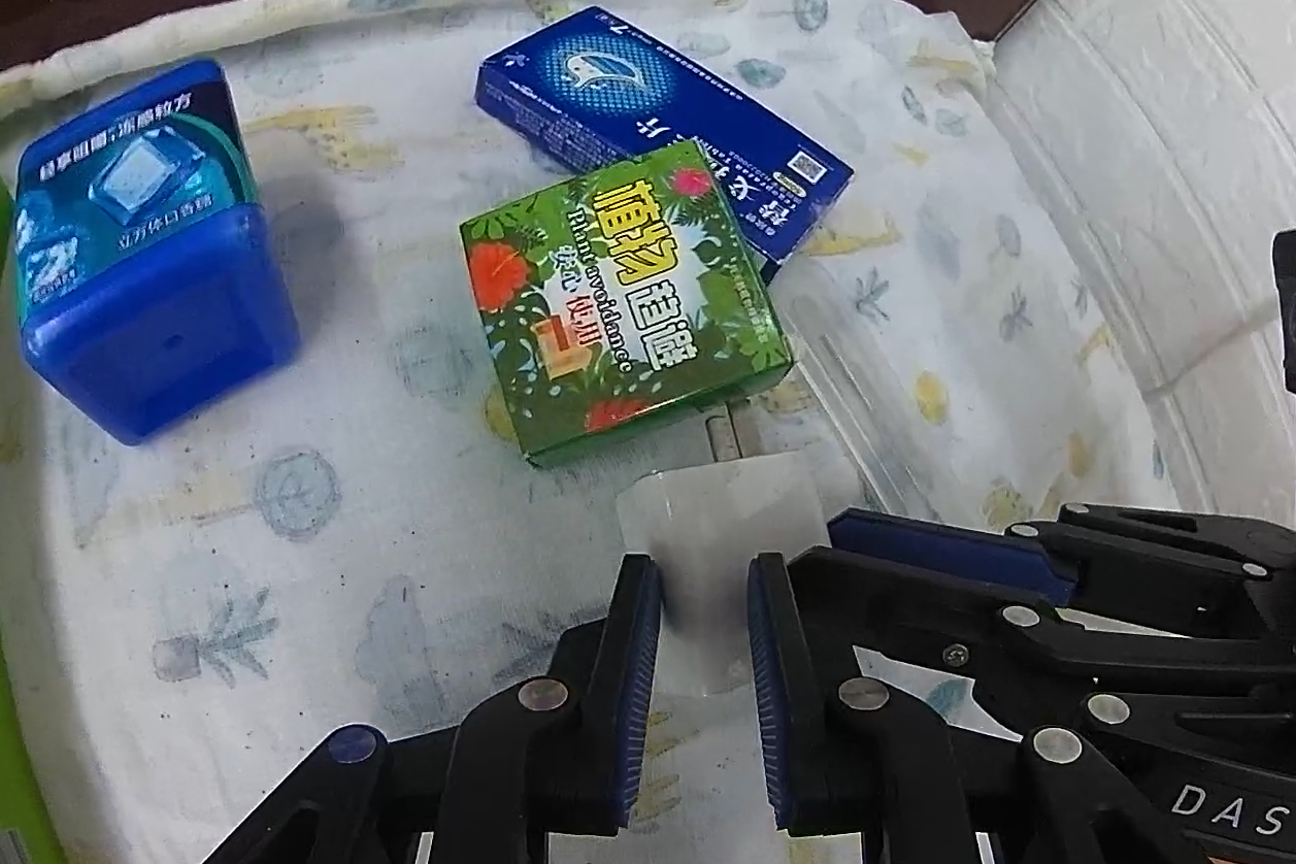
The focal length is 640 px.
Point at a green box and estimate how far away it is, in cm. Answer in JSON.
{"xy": [622, 298], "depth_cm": 12.7}
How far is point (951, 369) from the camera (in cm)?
20.5
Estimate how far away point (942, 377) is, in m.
0.20
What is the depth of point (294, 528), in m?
0.11
